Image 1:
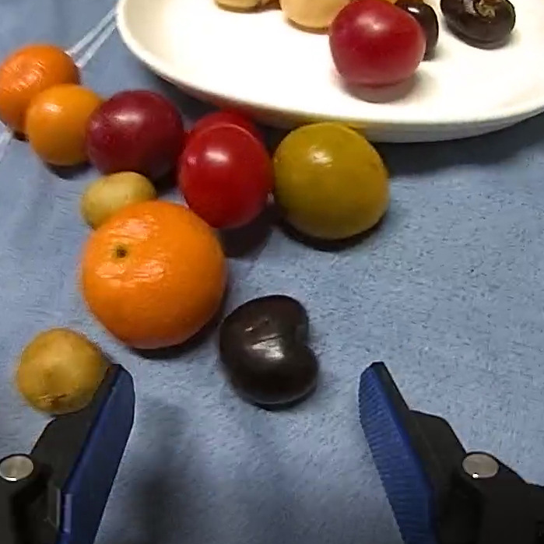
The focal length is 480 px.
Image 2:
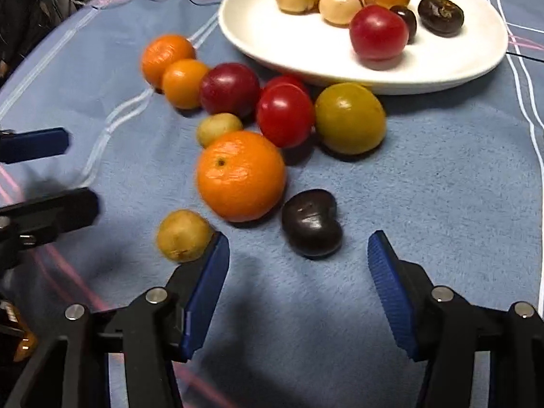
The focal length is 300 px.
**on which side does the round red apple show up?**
right

